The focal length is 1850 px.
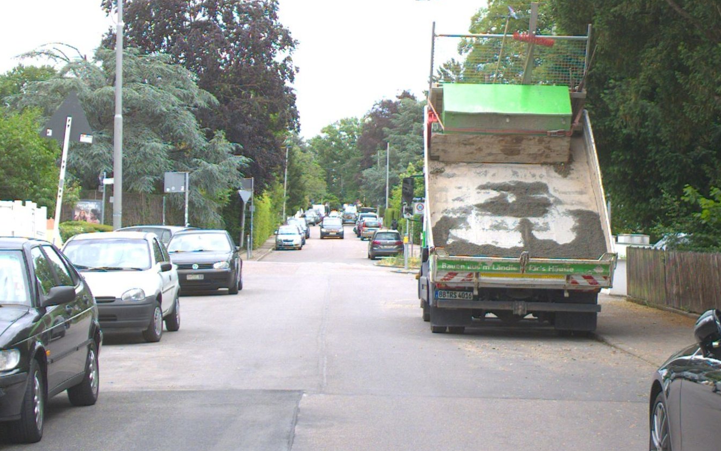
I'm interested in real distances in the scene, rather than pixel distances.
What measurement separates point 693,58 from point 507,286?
5446mm

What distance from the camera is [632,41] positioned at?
94.0ft

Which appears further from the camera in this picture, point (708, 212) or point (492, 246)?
point (708, 212)

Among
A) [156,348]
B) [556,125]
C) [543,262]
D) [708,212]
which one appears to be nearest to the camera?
[156,348]

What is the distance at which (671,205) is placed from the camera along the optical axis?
107ft

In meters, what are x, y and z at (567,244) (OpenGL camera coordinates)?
(2.84, -0.26, -25.40)

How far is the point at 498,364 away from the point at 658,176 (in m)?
14.1

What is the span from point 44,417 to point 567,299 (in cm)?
1329

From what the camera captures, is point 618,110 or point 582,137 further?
point 618,110

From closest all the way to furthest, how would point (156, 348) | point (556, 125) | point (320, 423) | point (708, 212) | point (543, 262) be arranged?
1. point (320, 423)
2. point (156, 348)
3. point (543, 262)
4. point (556, 125)
5. point (708, 212)

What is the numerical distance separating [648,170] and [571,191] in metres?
6.94

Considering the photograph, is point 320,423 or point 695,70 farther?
point 695,70

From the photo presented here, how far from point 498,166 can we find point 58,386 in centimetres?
1468

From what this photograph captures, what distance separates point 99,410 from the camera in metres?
15.3

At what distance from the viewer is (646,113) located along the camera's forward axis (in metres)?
26.9

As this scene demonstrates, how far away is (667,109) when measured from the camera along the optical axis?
104 feet

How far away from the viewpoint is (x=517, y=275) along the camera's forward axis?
2455 cm

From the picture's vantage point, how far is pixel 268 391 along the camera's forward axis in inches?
659

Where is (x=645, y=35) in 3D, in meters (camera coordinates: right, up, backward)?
(4.45, 2.93, -28.86)

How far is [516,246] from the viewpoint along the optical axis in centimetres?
2540

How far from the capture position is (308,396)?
16.4m

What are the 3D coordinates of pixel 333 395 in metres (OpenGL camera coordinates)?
(-0.24, -1.51, -16.44)

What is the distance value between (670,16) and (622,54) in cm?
92
